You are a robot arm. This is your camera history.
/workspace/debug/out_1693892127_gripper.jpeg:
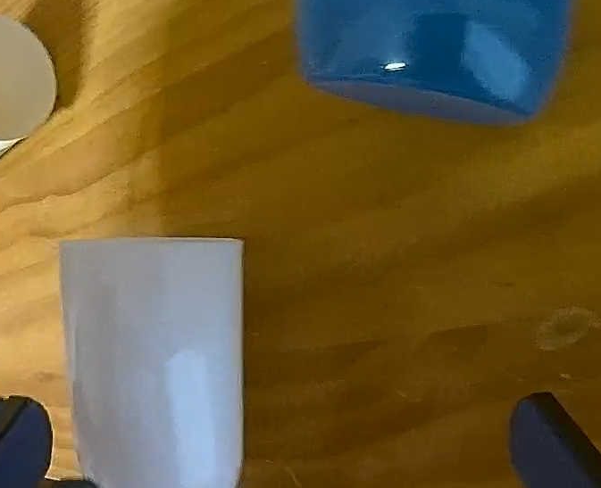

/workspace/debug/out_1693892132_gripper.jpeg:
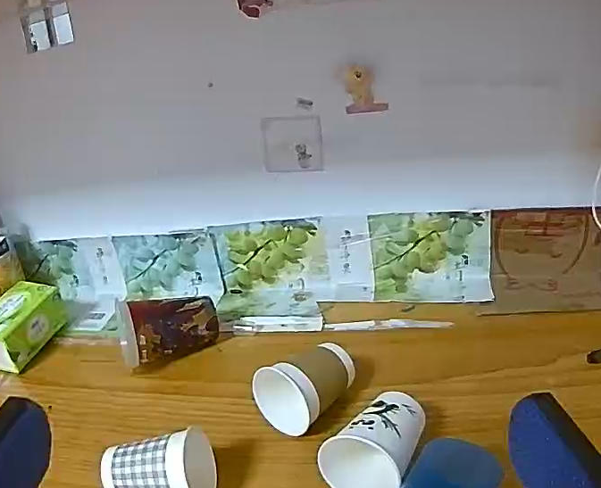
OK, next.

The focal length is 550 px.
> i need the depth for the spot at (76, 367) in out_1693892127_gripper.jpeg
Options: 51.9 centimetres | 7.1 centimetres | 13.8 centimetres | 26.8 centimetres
13.8 centimetres
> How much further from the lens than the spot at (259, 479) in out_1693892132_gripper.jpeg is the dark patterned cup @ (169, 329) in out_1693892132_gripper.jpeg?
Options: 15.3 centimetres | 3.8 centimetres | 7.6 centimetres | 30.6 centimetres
15.3 centimetres
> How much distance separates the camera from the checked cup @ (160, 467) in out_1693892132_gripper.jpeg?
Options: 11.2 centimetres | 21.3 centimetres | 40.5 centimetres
40.5 centimetres
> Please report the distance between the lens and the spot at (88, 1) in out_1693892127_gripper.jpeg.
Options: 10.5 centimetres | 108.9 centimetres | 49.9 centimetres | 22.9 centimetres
22.9 centimetres
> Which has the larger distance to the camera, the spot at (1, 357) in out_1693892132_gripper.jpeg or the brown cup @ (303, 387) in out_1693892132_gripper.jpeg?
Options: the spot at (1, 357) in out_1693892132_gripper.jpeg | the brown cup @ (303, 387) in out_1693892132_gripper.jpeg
the spot at (1, 357) in out_1693892132_gripper.jpeg
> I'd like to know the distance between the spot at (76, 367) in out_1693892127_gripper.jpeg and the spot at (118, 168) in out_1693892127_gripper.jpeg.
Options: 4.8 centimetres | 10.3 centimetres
10.3 centimetres
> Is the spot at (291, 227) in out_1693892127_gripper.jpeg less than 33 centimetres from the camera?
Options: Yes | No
Yes
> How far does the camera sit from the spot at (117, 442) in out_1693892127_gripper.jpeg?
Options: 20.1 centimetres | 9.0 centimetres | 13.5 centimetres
13.5 centimetres
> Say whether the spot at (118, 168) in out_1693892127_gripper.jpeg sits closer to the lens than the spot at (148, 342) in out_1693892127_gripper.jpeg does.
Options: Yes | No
No
